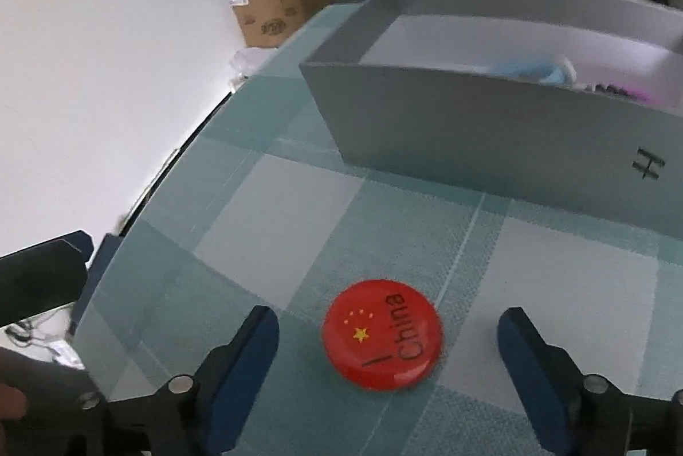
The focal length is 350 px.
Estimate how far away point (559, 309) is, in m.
0.118
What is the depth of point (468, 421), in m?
0.104
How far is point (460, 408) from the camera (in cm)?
10.7
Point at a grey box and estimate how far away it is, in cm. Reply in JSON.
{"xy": [541, 142], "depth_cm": 11.5}
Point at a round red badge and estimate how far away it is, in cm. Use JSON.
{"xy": [383, 342], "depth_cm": 11.7}
